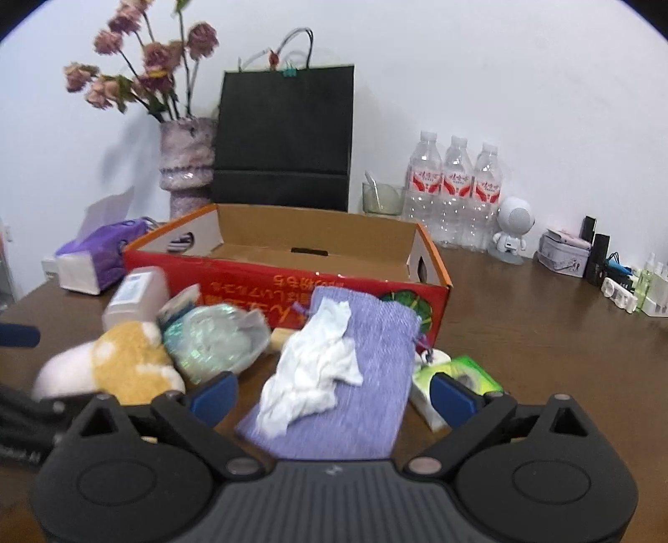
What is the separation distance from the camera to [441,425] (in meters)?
0.204

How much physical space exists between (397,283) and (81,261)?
400mm

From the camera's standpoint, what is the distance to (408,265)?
43.0cm

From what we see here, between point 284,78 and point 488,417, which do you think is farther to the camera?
point 284,78

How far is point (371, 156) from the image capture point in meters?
0.584

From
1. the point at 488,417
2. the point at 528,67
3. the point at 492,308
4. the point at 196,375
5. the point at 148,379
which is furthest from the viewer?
the point at 528,67

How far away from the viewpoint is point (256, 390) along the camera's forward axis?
0.230 m

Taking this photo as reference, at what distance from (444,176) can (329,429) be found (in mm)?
513

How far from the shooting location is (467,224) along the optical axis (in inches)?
22.71

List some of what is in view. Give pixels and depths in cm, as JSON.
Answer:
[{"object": "purple pouch", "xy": [368, 376], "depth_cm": 20.9}, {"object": "red box", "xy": [292, 284], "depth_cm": 26.2}]

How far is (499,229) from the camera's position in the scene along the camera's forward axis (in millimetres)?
575

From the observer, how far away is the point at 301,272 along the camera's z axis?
0.850ft

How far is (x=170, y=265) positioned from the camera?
266mm

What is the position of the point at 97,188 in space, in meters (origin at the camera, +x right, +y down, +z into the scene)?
(-0.717, -0.338, 0.683)

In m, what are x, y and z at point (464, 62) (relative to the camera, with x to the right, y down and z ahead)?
(0.261, -0.483, 0.451)

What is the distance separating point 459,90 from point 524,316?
0.462 metres

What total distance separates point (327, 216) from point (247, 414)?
1.023 feet

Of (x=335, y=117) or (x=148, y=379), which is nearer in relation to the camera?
(x=148, y=379)
